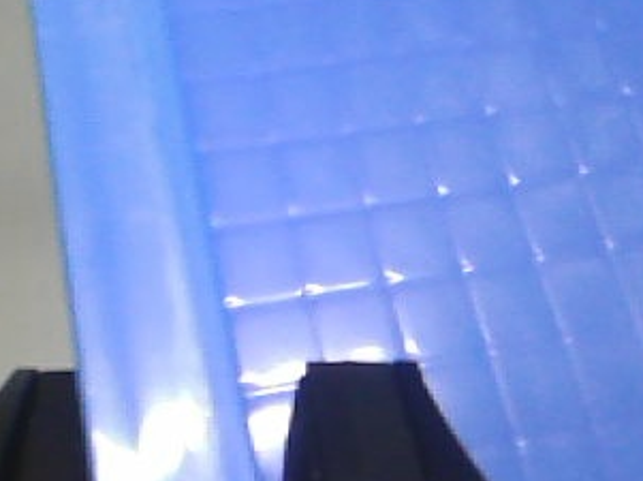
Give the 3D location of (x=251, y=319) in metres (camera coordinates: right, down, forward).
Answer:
(-0.019, 0.021, 0.286)

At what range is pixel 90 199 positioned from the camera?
0.121 metres

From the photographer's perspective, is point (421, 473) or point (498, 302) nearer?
point (421, 473)

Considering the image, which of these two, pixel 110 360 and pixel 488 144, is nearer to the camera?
pixel 110 360

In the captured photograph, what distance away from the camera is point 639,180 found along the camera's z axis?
0.990ft

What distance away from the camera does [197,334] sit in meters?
0.120

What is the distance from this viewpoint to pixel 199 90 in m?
0.305

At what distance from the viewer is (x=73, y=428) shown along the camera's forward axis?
0.347 ft

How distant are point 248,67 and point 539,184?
87mm

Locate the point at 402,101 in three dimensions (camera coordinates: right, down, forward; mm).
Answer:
(23, -39, 300)

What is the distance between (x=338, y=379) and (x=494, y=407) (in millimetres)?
175

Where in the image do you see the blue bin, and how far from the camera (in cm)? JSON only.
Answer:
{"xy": [103, 50], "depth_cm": 12.5}

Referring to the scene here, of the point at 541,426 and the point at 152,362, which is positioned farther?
the point at 541,426

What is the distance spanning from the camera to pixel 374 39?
307 millimetres

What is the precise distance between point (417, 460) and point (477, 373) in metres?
0.181

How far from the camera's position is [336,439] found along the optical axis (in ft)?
0.330

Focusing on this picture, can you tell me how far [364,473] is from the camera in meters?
0.096

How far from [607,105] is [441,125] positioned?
0.050 meters
